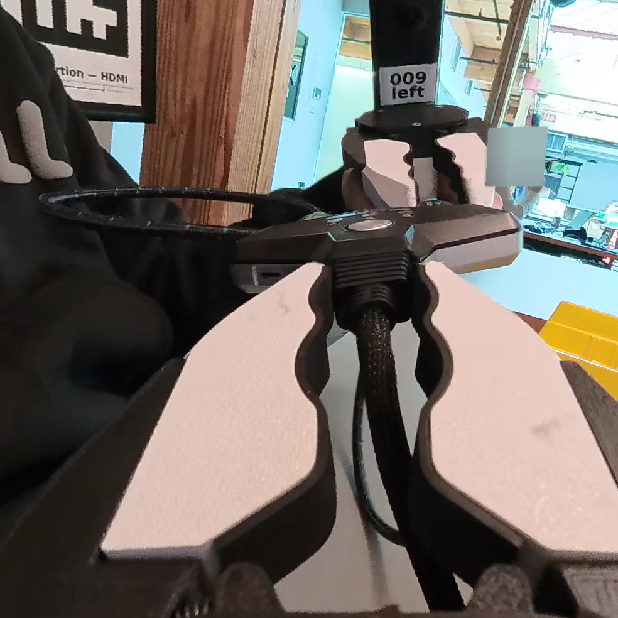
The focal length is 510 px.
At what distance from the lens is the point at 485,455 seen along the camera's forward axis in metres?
0.073

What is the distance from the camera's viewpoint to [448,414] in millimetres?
80

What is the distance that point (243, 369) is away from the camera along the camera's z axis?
0.094 metres

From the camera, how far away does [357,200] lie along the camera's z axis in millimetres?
294

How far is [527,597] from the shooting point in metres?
0.055

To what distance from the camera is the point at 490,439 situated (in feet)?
0.245

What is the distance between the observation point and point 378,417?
11.5cm
